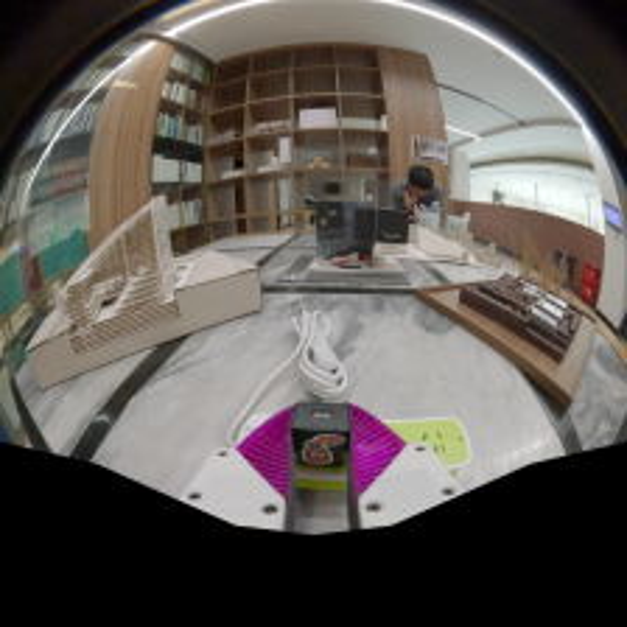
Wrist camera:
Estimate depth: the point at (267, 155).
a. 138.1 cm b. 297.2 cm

b

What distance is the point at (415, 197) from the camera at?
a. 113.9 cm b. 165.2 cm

b

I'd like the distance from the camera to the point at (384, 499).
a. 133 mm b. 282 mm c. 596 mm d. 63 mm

d

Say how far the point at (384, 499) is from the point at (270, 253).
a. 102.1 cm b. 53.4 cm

a

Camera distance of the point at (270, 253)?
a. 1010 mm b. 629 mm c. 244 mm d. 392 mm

a

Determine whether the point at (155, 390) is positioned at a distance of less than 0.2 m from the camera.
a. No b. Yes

a

